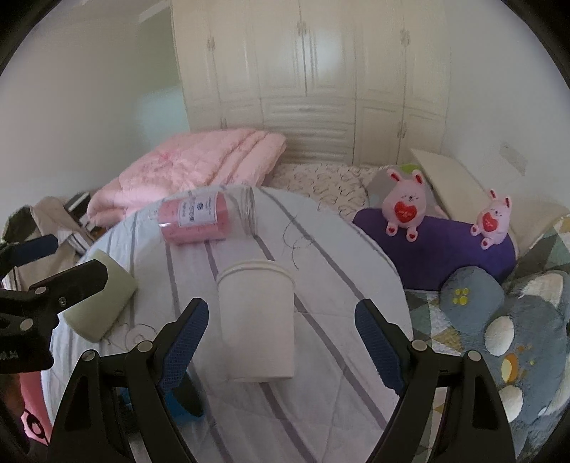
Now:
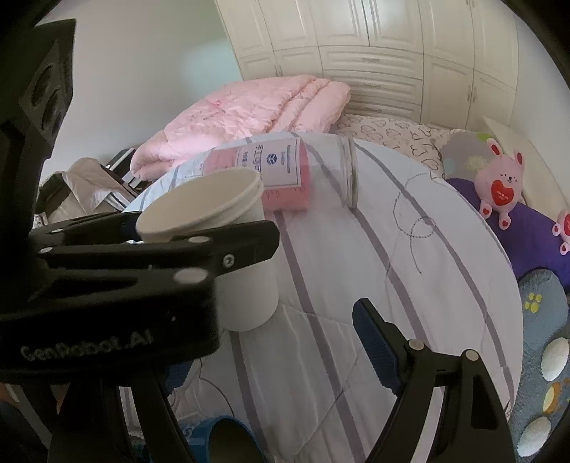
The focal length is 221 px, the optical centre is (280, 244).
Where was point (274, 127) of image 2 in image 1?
[214, 179]
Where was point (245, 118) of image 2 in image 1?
[190, 171]
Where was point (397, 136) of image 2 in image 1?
[327, 179]
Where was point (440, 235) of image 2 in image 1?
[316, 245]
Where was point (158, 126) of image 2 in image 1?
[111, 173]
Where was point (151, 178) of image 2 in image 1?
[105, 224]
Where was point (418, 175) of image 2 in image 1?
[306, 208]
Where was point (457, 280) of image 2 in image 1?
[327, 270]
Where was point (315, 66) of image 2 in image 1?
[256, 118]
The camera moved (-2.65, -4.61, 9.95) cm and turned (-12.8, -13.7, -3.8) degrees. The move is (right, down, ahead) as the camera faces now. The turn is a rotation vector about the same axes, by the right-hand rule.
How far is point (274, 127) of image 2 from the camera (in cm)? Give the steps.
In image 1: (214, 179)
Lens distortion: too large to triangulate
Depth ≈ 75.8 cm
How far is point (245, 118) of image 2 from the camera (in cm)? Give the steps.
In image 1: (190, 171)
Lens distortion: too large to triangulate
Depth ≈ 79.0 cm
